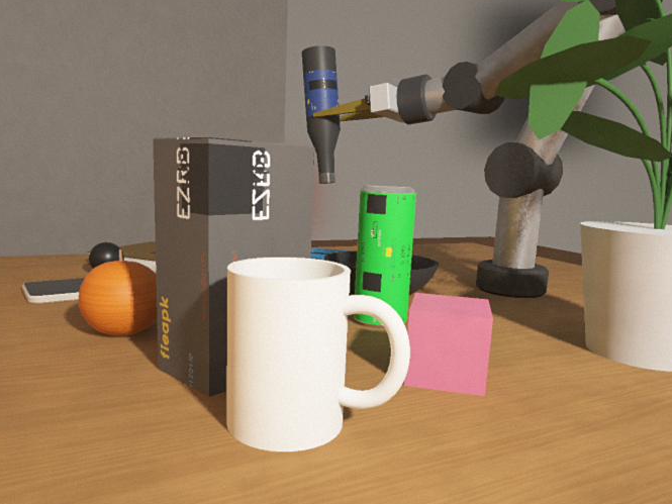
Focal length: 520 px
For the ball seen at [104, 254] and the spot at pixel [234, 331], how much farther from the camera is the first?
The ball seen at [104, 254] is farther by 0.382m.
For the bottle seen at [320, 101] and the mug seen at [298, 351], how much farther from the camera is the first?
The bottle seen at [320, 101] is farther by 0.647m.
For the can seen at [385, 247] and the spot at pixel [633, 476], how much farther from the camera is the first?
The can seen at [385, 247] is farther by 0.216m.
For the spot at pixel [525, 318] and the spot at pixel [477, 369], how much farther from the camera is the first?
The spot at pixel [525, 318] is farther by 0.205m.
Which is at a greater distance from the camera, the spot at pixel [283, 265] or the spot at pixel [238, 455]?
It would be the spot at pixel [283, 265].
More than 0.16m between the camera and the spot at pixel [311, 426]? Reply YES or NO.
YES
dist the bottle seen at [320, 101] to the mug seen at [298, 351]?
About 0.718m apart.
